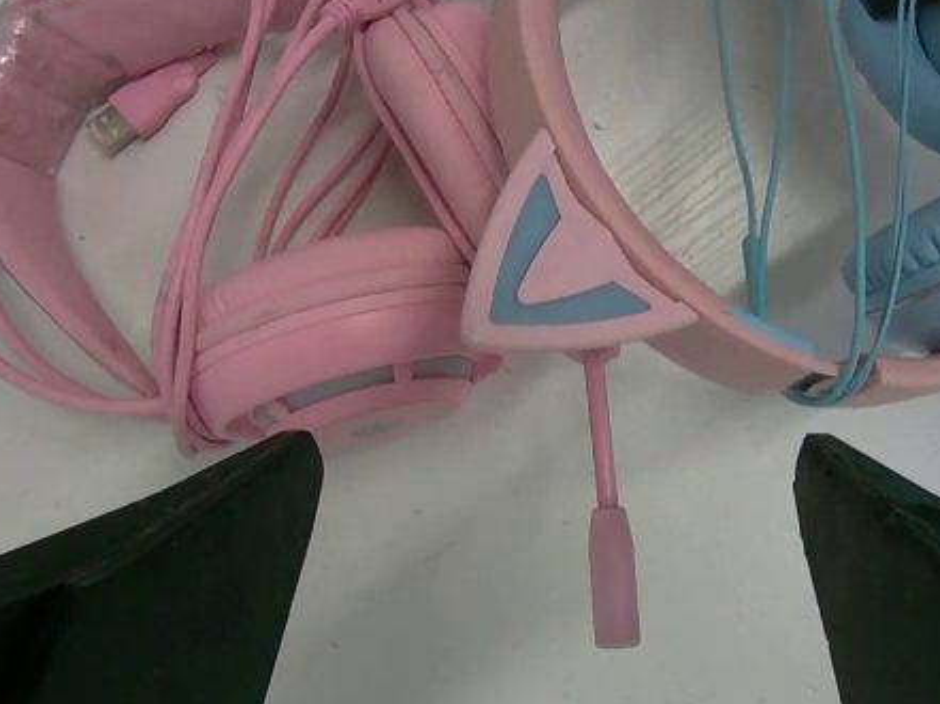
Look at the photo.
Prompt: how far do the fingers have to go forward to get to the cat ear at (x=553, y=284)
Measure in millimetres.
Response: 38 millimetres

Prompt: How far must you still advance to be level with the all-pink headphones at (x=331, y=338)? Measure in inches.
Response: 2.4 inches

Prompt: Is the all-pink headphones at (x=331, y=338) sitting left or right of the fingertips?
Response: left

